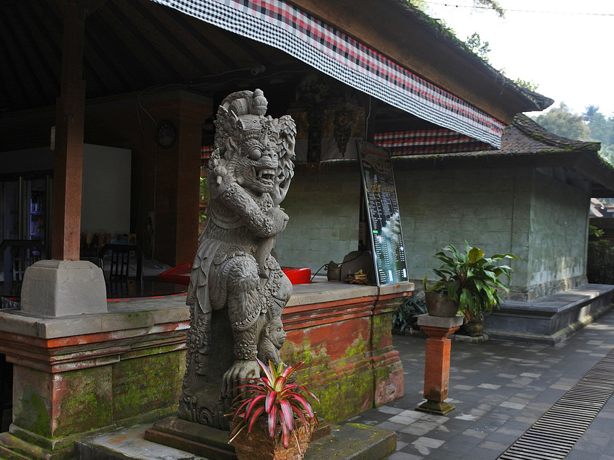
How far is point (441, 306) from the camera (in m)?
5.035
